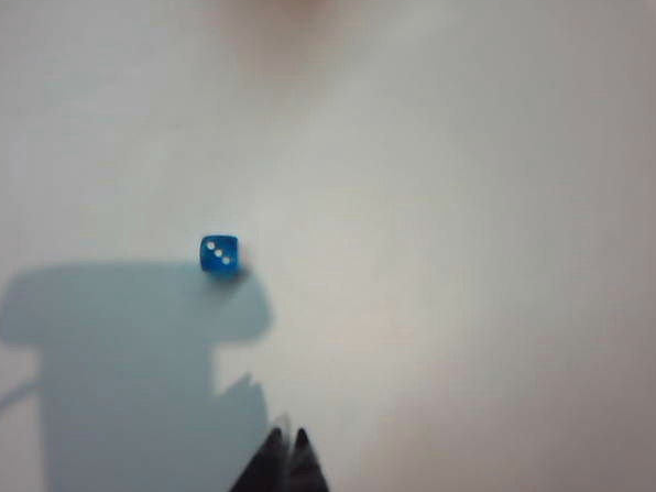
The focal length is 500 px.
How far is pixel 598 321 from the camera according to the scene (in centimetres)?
18.2

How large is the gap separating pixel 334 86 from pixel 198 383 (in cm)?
11.5

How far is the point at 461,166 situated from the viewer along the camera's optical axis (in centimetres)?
18.5

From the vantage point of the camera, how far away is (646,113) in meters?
0.196

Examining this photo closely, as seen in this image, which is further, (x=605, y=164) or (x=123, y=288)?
(x=605, y=164)

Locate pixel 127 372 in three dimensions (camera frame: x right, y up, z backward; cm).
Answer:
(-6.5, -4.1, -16.4)

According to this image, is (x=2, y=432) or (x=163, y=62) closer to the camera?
(x=2, y=432)

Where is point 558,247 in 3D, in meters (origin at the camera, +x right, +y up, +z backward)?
(0.086, 0.000, -0.185)

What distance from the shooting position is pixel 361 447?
0.168 metres

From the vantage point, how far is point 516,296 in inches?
7.11

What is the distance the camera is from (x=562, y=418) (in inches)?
6.93

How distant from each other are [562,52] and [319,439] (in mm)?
172

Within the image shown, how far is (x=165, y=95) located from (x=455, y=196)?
110 millimetres

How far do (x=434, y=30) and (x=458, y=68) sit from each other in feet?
0.058

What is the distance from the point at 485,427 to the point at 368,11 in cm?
15.8

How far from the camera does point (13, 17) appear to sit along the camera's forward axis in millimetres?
175

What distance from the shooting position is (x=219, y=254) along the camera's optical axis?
0.161 meters

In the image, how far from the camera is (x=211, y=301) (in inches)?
6.68

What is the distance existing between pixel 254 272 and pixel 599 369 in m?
0.128

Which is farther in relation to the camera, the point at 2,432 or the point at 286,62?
the point at 286,62

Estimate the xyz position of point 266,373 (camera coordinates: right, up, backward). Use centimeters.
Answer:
(-2.1, -4.3, -16.8)
